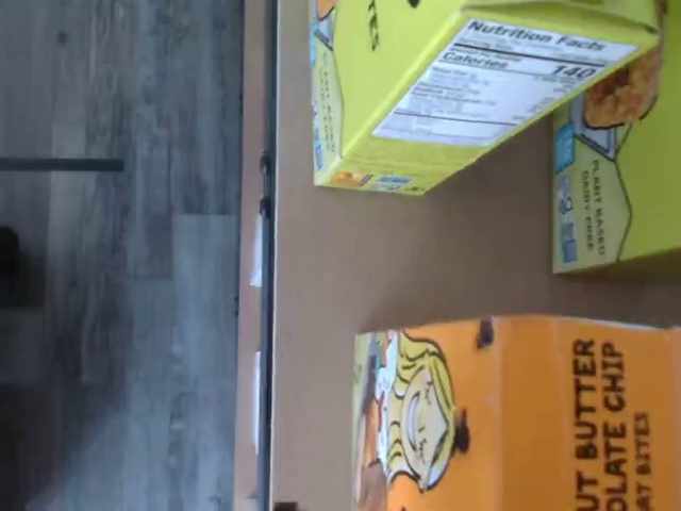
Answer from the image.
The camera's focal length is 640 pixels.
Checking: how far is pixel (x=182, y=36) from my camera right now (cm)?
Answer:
100.3
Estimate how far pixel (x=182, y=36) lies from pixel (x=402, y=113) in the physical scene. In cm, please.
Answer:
91.6
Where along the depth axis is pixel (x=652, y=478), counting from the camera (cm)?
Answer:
12.3
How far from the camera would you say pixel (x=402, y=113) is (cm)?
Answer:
18.7
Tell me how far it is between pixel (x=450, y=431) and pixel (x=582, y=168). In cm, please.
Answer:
16.9
